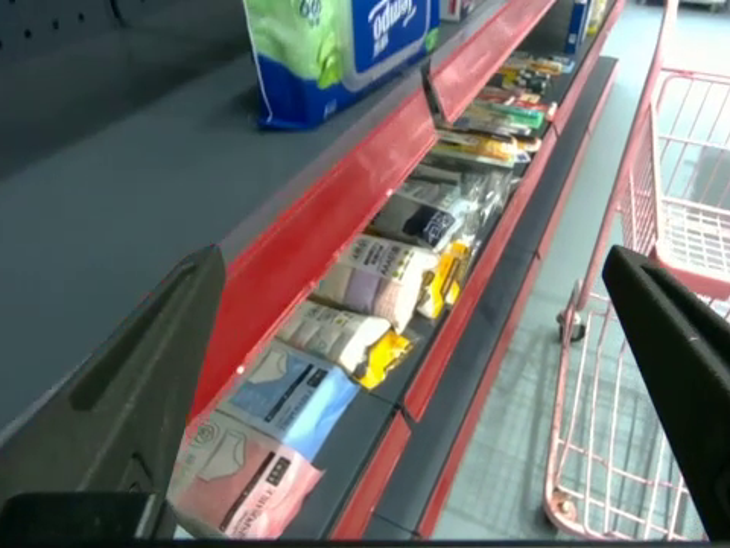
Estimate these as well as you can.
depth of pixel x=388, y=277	0.727 meters
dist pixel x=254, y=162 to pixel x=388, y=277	0.466 meters
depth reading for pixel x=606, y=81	2.094 meters
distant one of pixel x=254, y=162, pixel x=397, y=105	pixel x=397, y=105
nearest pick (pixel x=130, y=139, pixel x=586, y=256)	pixel x=130, y=139
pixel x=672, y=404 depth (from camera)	0.096 meters
